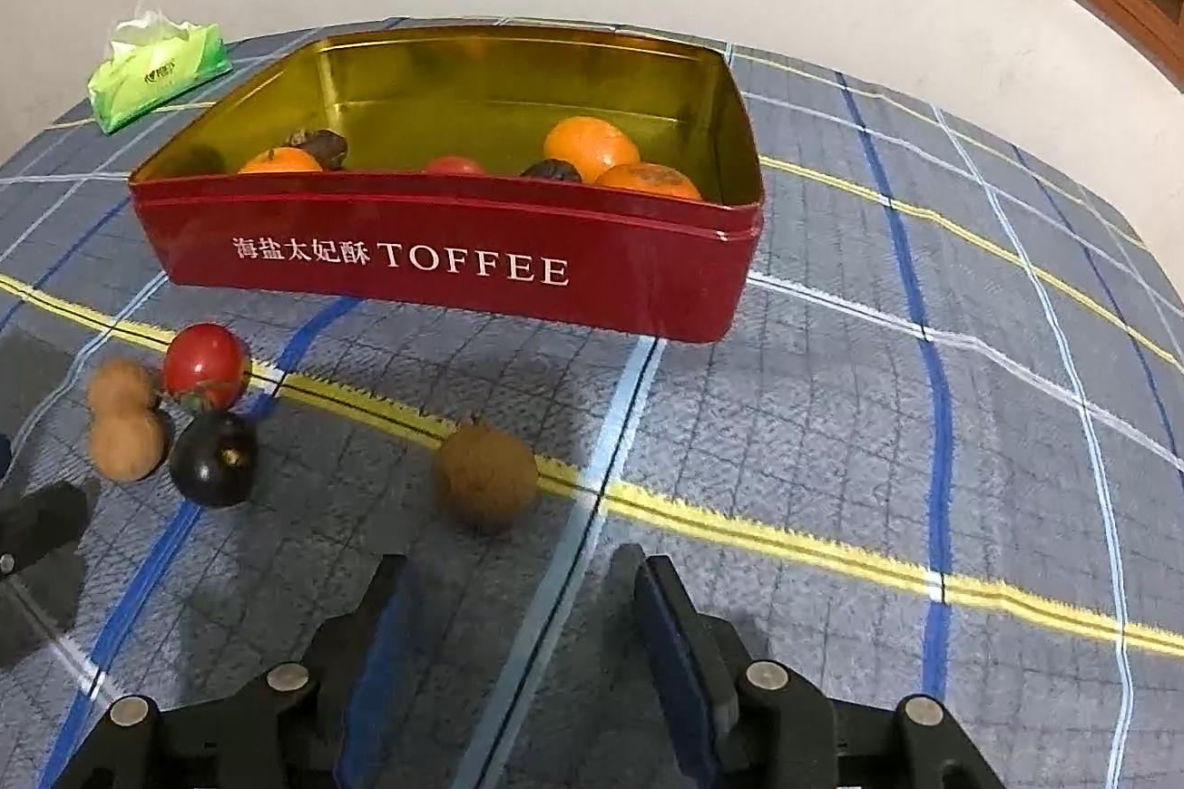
> If the camera moved only as far as the lone brown fruit at pixel 484,477 is away, would it still fall short of the green tissue pack at pixel 158,70?
a. no
b. yes
b
> Trimming the picture from its left side, which would disappear sooner: the lone brown fruit at pixel 484,477 or the red tomato at pixel 206,365?
a. the lone brown fruit
b. the red tomato
b
> Between the lone brown fruit at pixel 484,477 and the dark plum at pixel 216,458, which would min() with key set to pixel x return, the dark plum at pixel 216,458 or the lone brown fruit at pixel 484,477?
a. the lone brown fruit
b. the dark plum
b
